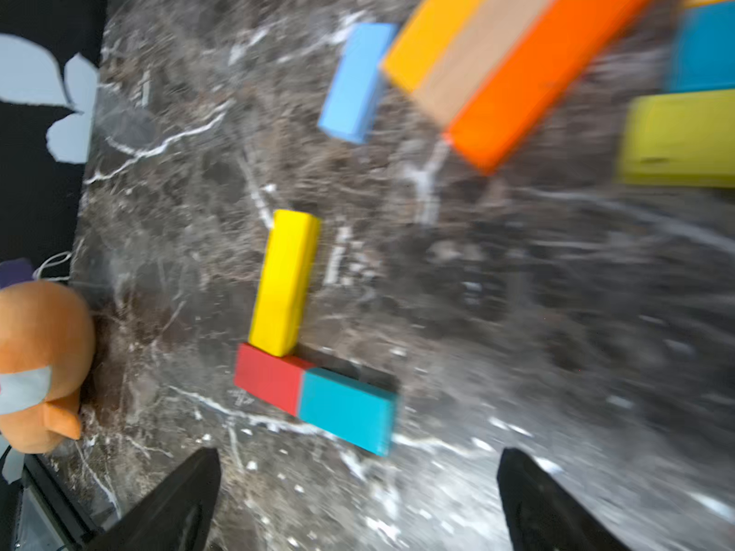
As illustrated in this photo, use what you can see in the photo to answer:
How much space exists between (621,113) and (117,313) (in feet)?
1.460

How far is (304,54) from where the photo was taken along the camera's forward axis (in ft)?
0.757

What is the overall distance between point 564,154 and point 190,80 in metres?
0.326

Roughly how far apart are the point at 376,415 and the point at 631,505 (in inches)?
4.38

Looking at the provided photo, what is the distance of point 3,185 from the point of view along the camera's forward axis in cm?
37.6

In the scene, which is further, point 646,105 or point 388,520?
point 388,520

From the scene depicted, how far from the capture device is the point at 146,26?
346 mm

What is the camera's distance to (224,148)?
266 mm

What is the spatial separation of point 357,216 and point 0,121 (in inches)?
19.64

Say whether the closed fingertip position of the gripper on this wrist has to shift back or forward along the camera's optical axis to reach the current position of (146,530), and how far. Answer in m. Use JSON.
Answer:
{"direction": "back", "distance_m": 0.034}

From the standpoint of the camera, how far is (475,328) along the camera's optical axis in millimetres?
161

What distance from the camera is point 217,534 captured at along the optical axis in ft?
0.775

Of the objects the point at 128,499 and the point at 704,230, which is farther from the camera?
the point at 128,499

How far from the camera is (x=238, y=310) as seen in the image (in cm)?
24.4

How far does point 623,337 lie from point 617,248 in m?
0.035

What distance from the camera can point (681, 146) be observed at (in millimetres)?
121

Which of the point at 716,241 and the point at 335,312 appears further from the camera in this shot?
the point at 335,312

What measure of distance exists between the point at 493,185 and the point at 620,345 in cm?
8.8

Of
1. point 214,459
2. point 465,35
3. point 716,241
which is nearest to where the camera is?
point 214,459

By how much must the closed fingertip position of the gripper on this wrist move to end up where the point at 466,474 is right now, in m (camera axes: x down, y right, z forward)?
(0.042, 0.053, 0.063)

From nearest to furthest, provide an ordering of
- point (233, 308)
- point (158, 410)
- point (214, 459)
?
point (214, 459)
point (233, 308)
point (158, 410)

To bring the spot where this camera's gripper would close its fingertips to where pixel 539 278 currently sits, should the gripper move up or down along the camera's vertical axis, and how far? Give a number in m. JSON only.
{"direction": "up", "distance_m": 0.051}

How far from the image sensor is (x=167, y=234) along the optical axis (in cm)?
29.8

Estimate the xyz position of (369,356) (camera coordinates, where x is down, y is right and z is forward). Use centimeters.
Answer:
(4.6, 0.1, 18.8)

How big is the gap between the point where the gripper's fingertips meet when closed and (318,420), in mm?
98

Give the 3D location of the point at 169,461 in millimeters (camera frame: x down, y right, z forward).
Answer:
(158, -181, 271)

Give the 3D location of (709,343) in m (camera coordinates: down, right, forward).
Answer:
(0.024, 0.130, 0.123)
